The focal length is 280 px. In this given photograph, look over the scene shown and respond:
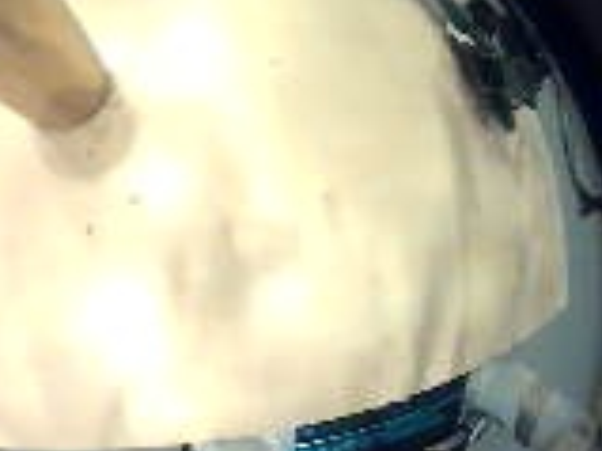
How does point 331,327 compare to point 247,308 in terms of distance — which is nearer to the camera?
point 247,308

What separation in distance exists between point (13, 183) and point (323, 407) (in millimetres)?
447

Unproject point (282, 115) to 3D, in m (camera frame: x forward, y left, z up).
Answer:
(0.317, 0.010, 0.112)

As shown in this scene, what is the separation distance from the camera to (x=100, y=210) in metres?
0.243

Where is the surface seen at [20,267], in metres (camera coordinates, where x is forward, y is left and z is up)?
(0.202, 0.287, -0.027)

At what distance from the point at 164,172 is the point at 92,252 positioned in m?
0.111

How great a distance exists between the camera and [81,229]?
0.233m

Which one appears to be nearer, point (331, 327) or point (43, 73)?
point (43, 73)

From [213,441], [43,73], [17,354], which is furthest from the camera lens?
[213,441]

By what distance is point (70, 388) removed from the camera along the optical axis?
211 millimetres

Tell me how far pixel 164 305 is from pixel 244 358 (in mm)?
103

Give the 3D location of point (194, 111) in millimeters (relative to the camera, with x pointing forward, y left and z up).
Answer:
(286, 92, 119)

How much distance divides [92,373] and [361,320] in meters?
0.311

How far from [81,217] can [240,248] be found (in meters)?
0.168

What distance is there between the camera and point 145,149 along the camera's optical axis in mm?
265

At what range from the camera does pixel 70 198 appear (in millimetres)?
232

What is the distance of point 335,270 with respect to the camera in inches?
12.83

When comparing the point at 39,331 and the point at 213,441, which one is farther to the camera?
the point at 213,441

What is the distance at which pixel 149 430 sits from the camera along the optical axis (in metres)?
0.244

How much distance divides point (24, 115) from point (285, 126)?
25.3 cm

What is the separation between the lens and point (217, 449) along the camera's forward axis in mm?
289

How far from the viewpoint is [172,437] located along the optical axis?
25.4cm

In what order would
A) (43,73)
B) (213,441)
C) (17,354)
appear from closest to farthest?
(43,73)
(17,354)
(213,441)
